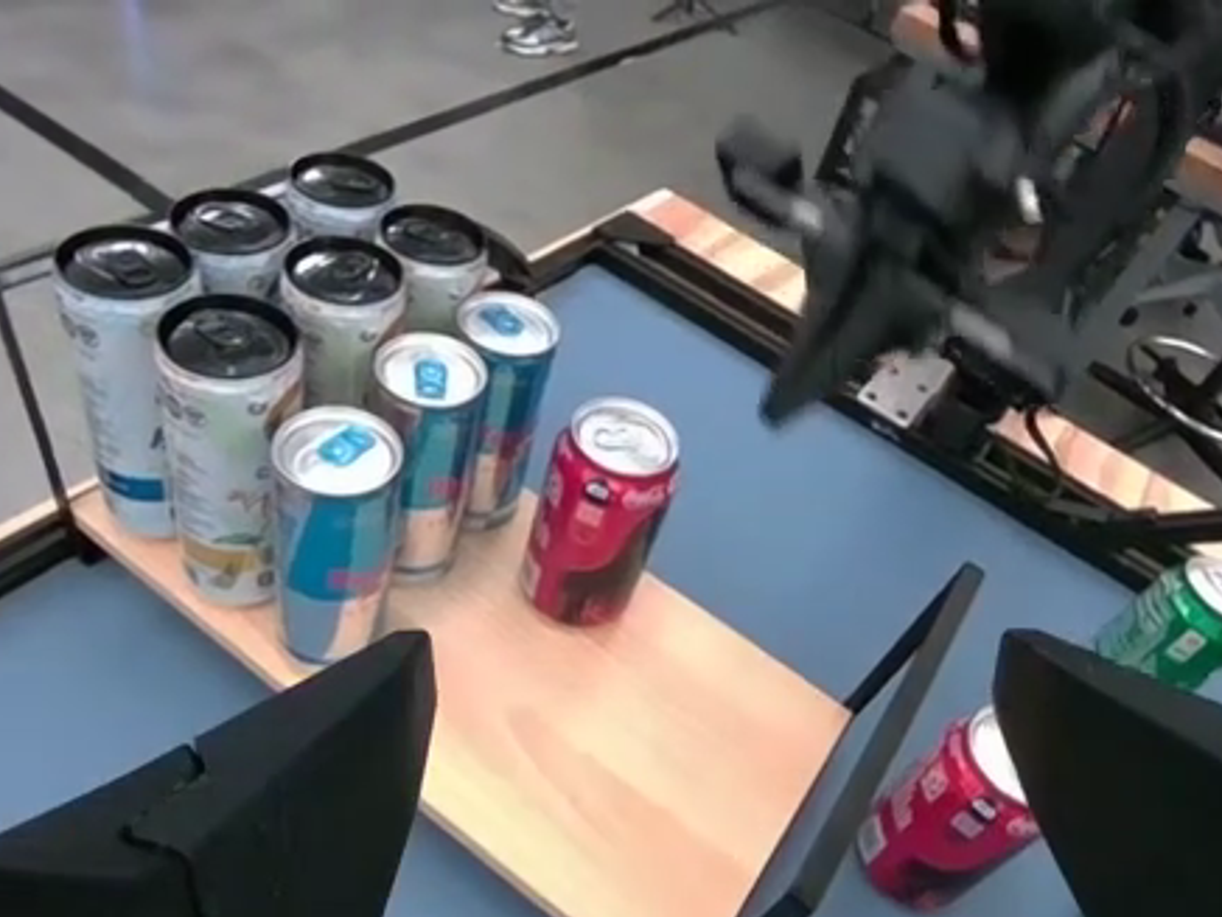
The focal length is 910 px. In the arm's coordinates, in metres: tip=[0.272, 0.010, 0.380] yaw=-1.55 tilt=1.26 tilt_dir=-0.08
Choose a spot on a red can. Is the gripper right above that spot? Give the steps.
Red can: at (603, 511)
Where the gripper would land: below the picture
Offset right in the picture ≈ 0.036 m
Offset up in the picture ≈ 0.276 m
Picture right, in the arm's axes = (cos(yaw), sin(yaw)) = (cos(-1.55), sin(-1.55)) = (0.021, -1.000)
Picture up, in the arm's axes = (-sin(yaw), cos(yaw)) = (1.000, 0.021)
Move = offset right × picture right + offset up × picture up = 0.036 × (0.021, -1.000) + 0.276 × (1.000, 0.021) = (0.277, -0.030) m
Goal = tip + move = (0.272, 0.010) + (0.277, -0.030) = (0.549, -0.020) m
Distance to move = √(0.277² + (-0.030)²) = 0.279 m
Lined up (within 0.02 m)? 0.279 ≥ 0.02, so no
